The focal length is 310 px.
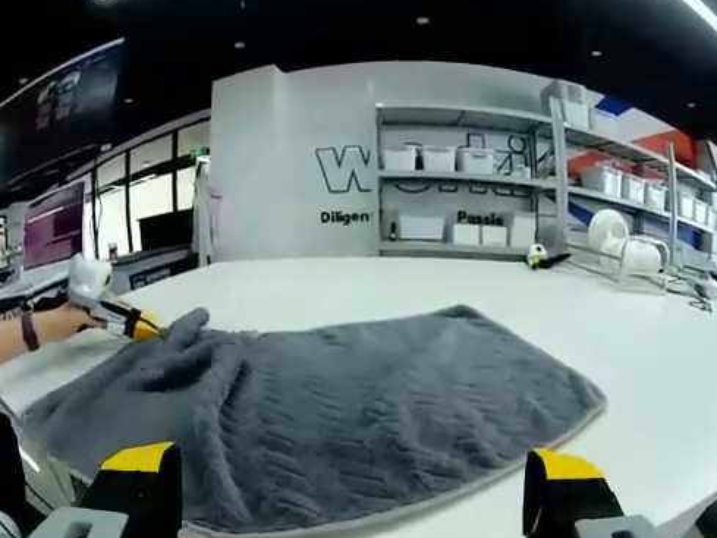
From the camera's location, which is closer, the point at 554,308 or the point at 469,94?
the point at 554,308

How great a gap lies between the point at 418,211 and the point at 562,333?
8.267ft

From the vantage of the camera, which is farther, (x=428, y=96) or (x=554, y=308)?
(x=428, y=96)

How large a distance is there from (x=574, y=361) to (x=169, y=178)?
458.7 centimetres

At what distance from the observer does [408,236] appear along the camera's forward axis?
258.5 cm

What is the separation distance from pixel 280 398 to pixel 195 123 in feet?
14.236

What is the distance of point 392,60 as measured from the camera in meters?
2.641

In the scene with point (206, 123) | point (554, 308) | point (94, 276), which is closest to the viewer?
point (94, 276)

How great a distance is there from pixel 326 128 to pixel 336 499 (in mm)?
3088

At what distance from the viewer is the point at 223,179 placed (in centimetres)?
281.4

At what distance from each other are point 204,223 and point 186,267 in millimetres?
461

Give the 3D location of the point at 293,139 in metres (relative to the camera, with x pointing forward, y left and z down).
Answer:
(2.853, 0.619, -1.301)

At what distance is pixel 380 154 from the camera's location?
2.383 m

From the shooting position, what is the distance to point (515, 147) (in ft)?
8.600

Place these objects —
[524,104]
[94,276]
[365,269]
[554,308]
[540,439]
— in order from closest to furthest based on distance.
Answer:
[540,439], [94,276], [554,308], [365,269], [524,104]

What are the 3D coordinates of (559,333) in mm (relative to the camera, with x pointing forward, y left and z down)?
(427, -334, 94)

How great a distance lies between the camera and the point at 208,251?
2680mm

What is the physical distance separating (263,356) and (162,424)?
0.535ft

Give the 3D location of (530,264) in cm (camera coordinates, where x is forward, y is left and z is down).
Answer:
(104.8, -64.8, -3.5)

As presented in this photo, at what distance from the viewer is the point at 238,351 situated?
0.368 m

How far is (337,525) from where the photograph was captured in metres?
0.137

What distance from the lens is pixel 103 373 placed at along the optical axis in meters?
0.288

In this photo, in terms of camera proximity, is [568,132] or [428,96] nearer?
[568,132]
